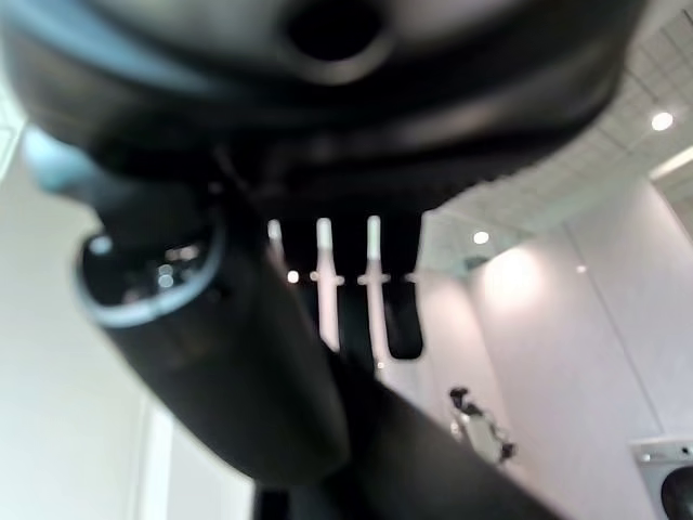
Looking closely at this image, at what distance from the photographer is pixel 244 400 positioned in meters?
0.072

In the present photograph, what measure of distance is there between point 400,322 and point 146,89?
107 mm

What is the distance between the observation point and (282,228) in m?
0.124

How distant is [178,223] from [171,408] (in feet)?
0.133

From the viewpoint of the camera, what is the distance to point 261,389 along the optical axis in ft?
0.239

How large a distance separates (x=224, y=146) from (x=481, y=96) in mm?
45

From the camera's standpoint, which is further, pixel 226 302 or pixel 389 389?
pixel 389 389

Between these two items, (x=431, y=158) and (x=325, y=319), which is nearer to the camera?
(x=431, y=158)

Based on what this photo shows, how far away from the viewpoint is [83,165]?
0.058m

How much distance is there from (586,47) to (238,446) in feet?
0.334

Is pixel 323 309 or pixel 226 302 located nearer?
pixel 226 302

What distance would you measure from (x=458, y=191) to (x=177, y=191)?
0.058m

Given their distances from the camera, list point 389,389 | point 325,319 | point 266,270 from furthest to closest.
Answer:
point 325,319, point 389,389, point 266,270

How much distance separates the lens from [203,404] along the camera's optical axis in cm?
7.1

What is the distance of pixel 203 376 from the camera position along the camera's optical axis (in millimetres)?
68

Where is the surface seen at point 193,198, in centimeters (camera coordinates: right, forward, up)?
(-2.9, 6.2, 1.4)

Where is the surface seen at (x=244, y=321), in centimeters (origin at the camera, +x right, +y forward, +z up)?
(-2.2, 6.9, -1.1)

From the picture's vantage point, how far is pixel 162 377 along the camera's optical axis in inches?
2.66

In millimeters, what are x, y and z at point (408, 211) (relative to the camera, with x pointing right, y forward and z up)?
(16, 85, 15)

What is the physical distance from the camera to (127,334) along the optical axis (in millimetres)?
62

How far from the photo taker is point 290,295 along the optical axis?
0.258 feet

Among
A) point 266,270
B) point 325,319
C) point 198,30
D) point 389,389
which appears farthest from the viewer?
point 325,319
